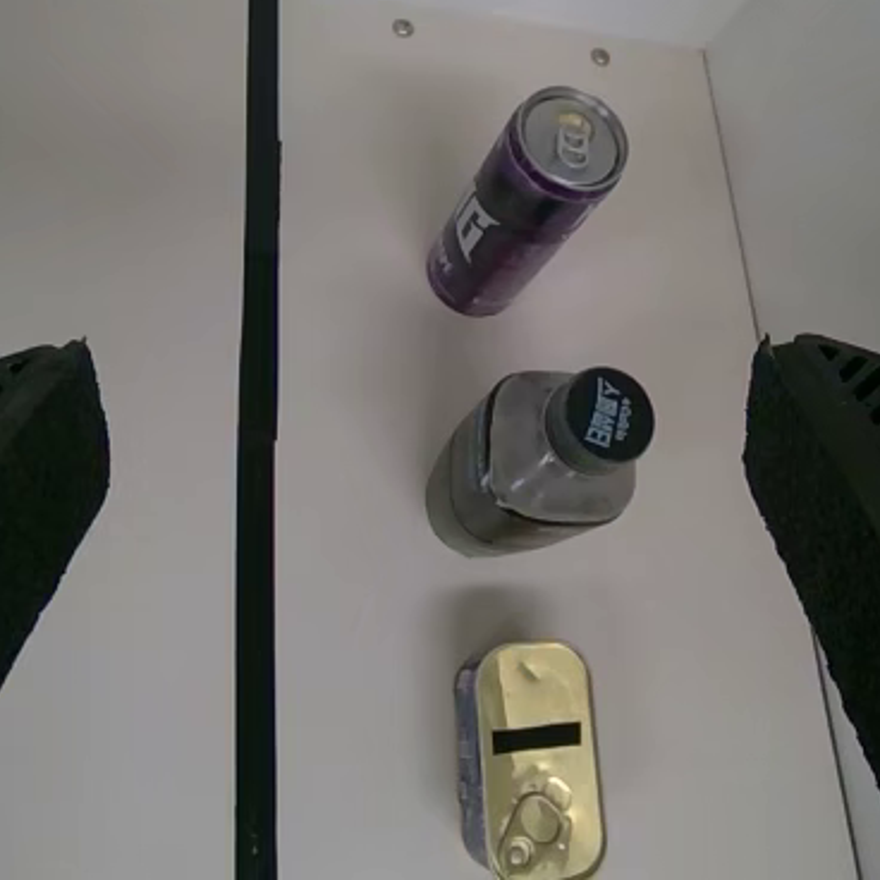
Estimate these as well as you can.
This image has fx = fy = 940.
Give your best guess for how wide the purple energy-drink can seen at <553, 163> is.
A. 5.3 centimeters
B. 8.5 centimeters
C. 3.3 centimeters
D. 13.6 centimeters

A.

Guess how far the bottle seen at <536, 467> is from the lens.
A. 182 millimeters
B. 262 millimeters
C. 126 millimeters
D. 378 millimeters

D.

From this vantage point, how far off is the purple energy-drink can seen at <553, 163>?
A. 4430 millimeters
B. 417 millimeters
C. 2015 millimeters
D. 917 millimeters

B.

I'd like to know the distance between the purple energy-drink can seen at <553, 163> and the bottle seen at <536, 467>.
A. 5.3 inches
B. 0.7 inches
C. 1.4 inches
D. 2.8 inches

A.

